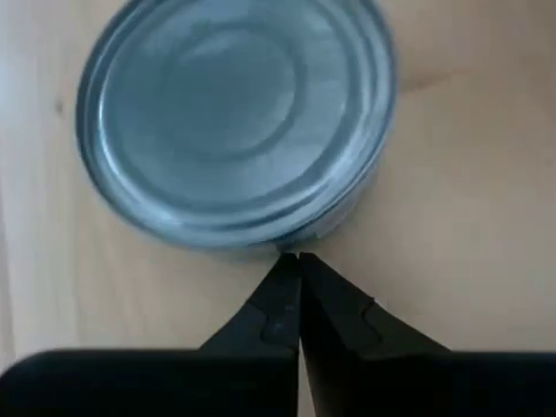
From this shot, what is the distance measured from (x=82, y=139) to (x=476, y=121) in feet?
0.364

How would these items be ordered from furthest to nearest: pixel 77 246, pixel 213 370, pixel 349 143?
pixel 77 246
pixel 349 143
pixel 213 370

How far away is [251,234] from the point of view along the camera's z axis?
83 millimetres

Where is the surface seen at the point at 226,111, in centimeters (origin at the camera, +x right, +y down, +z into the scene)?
(-1.2, -2.3, 9.0)

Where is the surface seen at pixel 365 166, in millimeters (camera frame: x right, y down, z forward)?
(19, -9, 83)

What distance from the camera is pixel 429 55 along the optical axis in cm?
12.2

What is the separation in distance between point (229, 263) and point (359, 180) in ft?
0.172

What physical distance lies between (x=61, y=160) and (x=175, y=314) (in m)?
0.073

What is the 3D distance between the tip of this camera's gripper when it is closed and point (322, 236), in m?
0.013

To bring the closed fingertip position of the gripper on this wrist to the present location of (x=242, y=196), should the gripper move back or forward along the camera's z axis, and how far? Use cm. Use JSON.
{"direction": "back", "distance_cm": 2.5}

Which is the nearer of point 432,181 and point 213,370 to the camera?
point 213,370

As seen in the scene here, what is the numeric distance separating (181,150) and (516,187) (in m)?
0.092

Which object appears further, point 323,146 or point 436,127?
point 436,127

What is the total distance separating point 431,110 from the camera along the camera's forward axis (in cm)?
11.7

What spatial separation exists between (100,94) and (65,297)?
70mm

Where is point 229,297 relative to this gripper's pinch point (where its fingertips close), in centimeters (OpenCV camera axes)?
(-2.1, 0.8, 0.5)

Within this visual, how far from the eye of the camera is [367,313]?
0.068m

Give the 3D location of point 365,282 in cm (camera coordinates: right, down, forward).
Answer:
(2.5, 2.1, 10.9)

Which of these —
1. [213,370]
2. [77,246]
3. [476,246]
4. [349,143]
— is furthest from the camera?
[77,246]

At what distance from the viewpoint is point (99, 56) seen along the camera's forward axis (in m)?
0.098

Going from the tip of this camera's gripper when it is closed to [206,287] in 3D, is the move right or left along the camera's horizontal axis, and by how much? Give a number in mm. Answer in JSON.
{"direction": "left", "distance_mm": 29}

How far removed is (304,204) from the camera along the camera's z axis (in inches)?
3.23

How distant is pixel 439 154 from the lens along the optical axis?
114mm

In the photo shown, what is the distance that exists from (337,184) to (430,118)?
0.053 metres

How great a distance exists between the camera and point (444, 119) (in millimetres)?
116

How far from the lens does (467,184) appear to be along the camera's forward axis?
11.0 cm
